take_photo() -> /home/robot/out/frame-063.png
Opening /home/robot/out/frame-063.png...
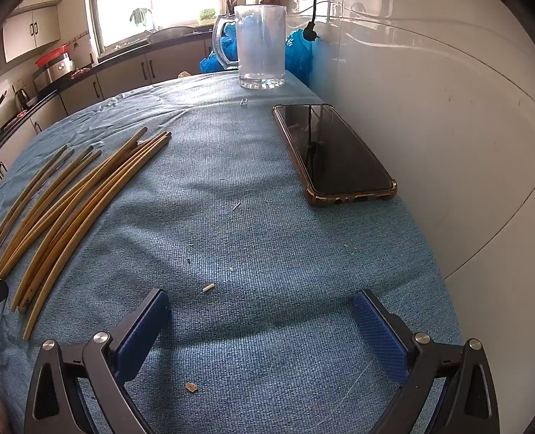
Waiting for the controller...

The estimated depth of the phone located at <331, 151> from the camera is one hundred eighty-three millimetres.
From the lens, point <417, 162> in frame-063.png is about two hundred fifty millimetres away.
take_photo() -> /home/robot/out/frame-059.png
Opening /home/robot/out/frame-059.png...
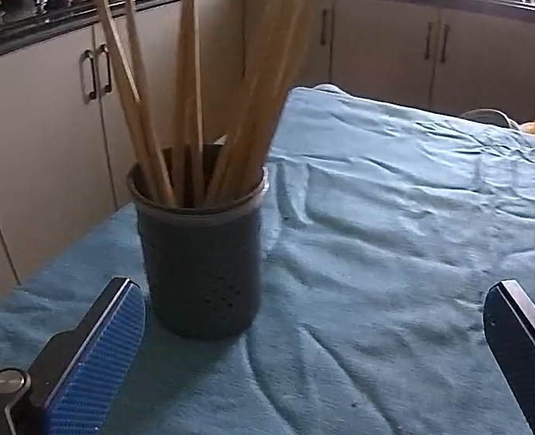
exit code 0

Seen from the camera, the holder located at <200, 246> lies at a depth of two hundred fifty-three millimetres.
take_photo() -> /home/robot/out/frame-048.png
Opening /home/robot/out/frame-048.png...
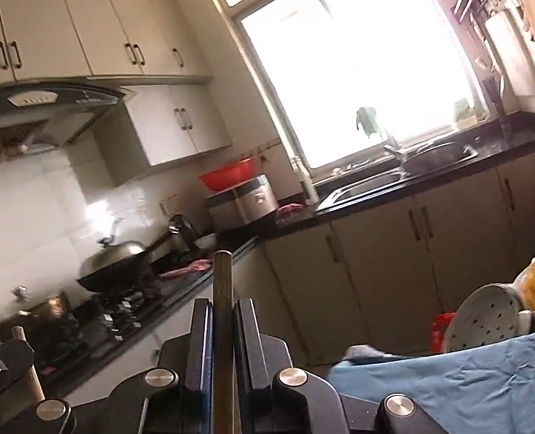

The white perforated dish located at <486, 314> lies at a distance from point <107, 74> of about one thousand five hundred ninety-six millimetres.
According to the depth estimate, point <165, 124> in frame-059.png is one thousand four hundred thirty-eight millimetres from the camera.
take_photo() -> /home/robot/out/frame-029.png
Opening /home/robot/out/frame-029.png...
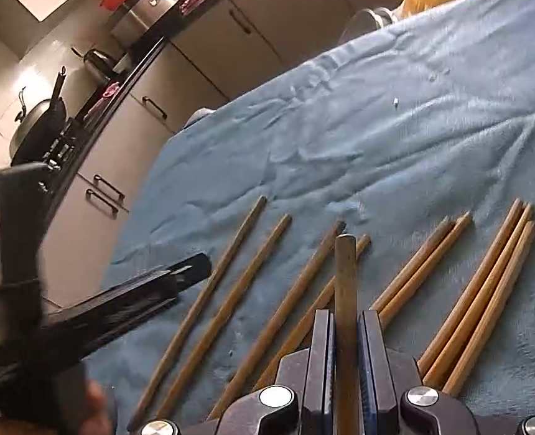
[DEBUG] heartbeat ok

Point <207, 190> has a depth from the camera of four hundred eighteen millimetres.
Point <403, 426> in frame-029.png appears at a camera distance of sixty-seven millimetres.
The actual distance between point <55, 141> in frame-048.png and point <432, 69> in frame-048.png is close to one thousand nine hundred twenty-two millimetres.
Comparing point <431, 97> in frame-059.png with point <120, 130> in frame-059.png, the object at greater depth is point <431, 97> in frame-059.png.
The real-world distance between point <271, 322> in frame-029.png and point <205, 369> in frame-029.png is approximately seventy millimetres.
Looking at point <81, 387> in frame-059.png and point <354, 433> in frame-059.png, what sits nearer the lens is point <81, 387> in frame-059.png.
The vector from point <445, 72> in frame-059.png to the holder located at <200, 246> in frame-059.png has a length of one thousand four hundred fourteen millimetres.
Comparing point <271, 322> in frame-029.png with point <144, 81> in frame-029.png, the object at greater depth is point <144, 81> in frame-029.png.
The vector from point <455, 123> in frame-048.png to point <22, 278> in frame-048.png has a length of two thousand one hundred sixty-six millimetres.
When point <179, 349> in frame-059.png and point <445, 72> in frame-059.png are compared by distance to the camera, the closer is point <179, 349> in frame-059.png.
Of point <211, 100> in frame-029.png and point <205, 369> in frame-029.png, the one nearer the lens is point <205, 369> in frame-029.png.
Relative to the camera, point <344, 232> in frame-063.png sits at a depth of one hundred thirty-nine millimetres.
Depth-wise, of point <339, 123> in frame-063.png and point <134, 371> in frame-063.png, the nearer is point <134, 371> in frame-063.png.
